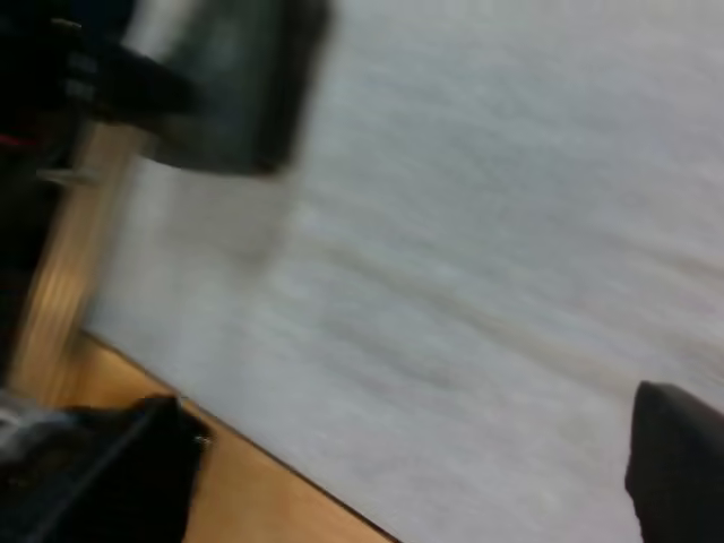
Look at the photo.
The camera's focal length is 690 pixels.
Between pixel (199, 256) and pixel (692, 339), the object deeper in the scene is pixel (199, 256).
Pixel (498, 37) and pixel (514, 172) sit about 92 mm from each other.
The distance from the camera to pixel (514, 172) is 423 mm.
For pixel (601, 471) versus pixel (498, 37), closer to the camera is pixel (601, 471).
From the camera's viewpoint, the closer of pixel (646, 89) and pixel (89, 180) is pixel (646, 89).
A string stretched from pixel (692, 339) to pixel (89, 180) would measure 586 mm.
